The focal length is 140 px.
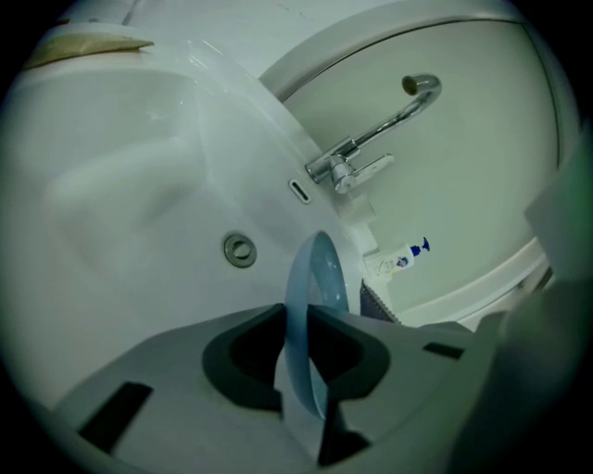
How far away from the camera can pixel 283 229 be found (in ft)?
0.93

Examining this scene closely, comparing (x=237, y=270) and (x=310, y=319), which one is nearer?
(x=310, y=319)

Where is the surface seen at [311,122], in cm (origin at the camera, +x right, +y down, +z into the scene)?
(5.0, -35.5, 36.2)

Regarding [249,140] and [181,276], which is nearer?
[181,276]

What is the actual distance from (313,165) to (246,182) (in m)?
0.13

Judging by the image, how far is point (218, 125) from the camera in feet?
0.59

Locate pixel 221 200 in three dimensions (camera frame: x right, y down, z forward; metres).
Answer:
(-0.137, -0.068, 0.238)

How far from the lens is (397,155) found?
0.34 metres

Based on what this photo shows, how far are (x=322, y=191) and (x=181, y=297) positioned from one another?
311 mm

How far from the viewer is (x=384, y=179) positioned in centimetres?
36.9

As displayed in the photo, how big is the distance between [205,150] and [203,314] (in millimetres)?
269

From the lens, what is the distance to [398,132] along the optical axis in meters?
0.32

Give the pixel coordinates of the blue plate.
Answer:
(321, 277)

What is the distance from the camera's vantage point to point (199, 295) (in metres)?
0.17

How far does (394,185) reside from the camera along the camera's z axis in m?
0.36

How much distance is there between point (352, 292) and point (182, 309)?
1.210ft

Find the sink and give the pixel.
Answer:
(139, 184)

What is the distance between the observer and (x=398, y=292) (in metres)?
0.47

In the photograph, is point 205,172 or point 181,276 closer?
point 181,276
